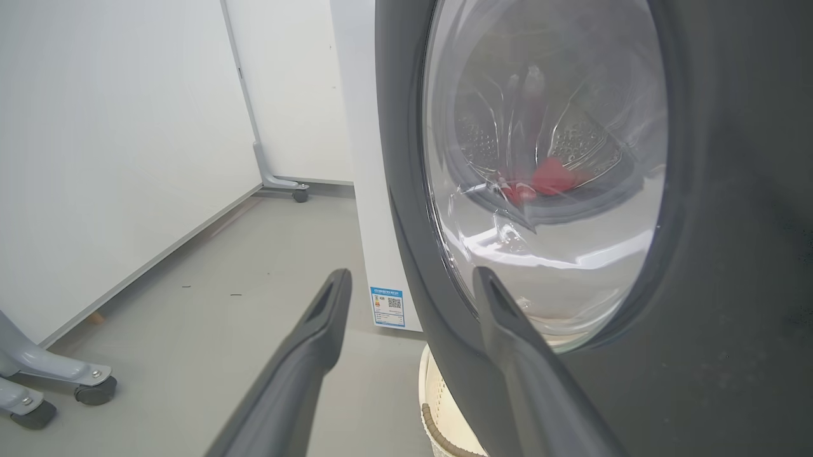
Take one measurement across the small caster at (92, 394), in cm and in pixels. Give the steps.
Physical span ≈ 7.1 cm
Edges: (76, 399), (116, 387)
Span in pixels = √((116 - 76)² + (399 - 387)²) = 42 px
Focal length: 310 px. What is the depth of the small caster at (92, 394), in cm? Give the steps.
Depth = focal length · physical span / span in pixels = 310 · 7.1 / 42 = 52.4 cm
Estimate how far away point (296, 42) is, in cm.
99.4
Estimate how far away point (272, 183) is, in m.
1.268
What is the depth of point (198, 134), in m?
0.951
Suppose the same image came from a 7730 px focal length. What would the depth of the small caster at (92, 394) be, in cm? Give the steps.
Depth = focal length · physical span / span in pixels = 7730 · 7.1 / 42 = 1306.7 cm
